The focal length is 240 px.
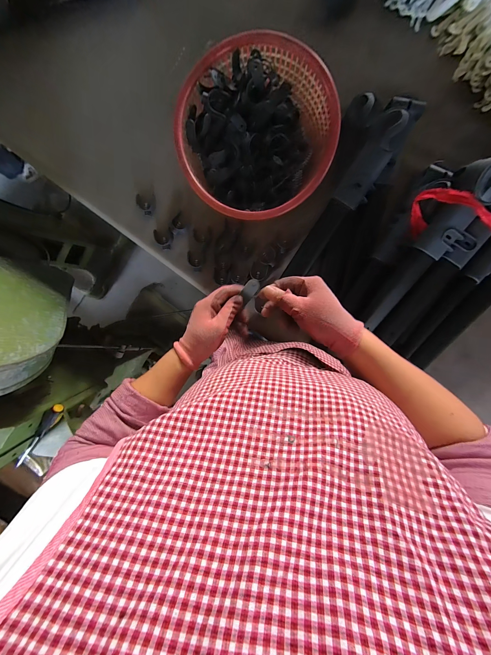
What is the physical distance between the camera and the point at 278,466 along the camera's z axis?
0.173m

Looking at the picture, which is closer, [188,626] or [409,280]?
[188,626]

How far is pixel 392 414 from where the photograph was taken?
21.7 centimetres

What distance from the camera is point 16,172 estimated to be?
122.6cm

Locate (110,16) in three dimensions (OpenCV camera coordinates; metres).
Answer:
(-0.295, -0.681, 0.519)

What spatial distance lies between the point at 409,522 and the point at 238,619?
11.4cm

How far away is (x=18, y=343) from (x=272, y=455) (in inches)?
20.52

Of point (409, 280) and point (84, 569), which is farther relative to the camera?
point (409, 280)

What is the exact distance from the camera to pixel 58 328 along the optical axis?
543mm

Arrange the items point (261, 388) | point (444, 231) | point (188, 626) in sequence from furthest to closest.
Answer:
point (444, 231), point (261, 388), point (188, 626)

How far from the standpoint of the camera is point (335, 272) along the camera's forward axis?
1.744 ft

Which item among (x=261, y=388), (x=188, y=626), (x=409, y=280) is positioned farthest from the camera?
(x=409, y=280)

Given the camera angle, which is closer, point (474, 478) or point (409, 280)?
point (474, 478)

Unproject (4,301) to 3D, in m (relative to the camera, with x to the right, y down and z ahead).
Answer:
(-0.522, -0.056, 0.515)

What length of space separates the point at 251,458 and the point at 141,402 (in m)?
0.209

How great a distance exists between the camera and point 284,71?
455 millimetres

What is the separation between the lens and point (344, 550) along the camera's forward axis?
0.452 ft

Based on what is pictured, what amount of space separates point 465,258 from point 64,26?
974 mm

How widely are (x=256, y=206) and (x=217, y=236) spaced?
10.9 centimetres

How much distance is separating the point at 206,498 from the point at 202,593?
0.143ft

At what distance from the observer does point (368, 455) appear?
0.576 ft

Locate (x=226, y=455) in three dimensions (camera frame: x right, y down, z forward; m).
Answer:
(-0.015, 0.097, 0.180)

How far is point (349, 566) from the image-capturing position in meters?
0.131
